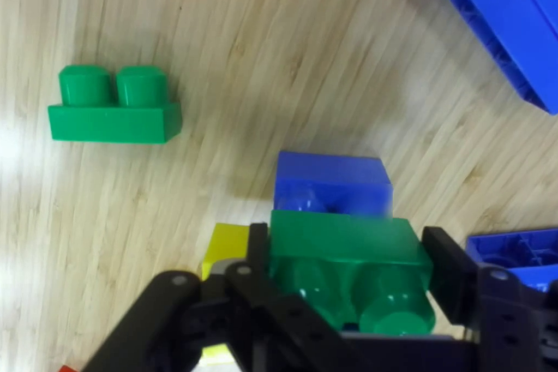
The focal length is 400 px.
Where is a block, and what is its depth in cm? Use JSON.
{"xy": [132, 118], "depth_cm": 20.4}
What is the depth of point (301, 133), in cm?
23.9
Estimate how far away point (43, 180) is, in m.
0.260
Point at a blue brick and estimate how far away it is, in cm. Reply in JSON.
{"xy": [339, 184], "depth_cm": 20.9}
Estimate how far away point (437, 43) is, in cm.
21.3
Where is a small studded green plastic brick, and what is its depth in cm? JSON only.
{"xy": [351, 261], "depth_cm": 15.6}
